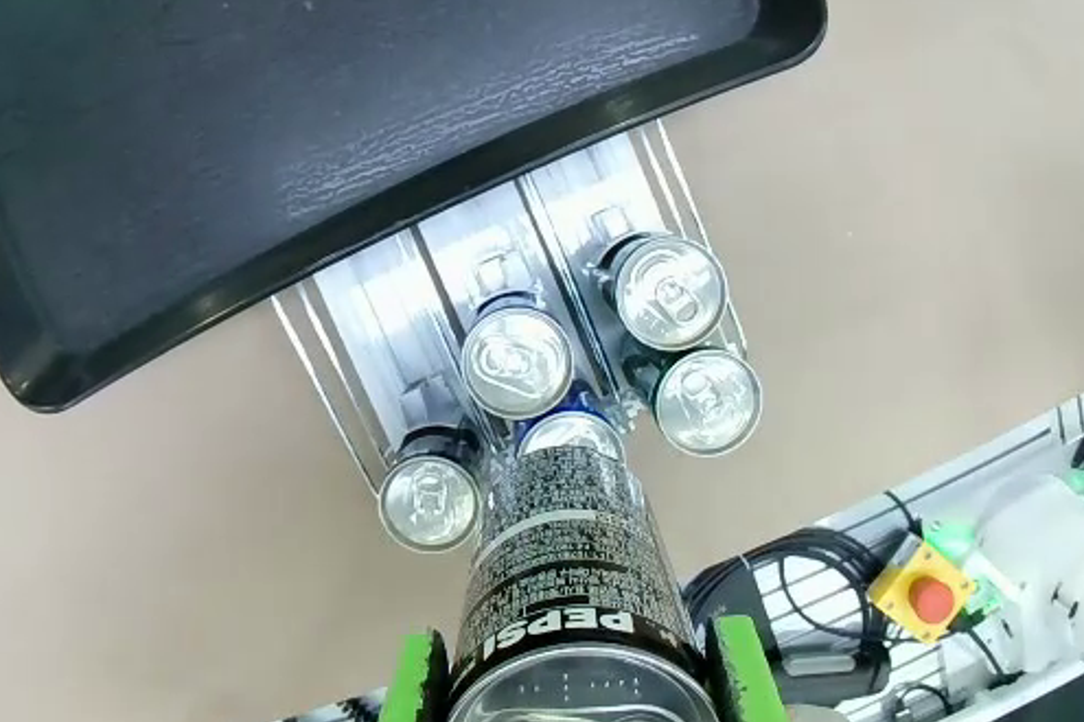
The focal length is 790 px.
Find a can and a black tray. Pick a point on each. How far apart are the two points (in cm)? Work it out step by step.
Can: pixel (515, 353), depth ≈ 35.8 cm
Black tray: pixel (200, 108), depth ≈ 43.0 cm
Gap across the image ≈ 26.7 cm
Depth gap = 43.0 − 35.8 = 7.2 cm
Straight-line distance = √(gap across the image² + depth gap²) = √(26.7² + 7.2²) = 27.7 cm
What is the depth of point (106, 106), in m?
0.42
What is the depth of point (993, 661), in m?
0.71
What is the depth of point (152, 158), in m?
0.44
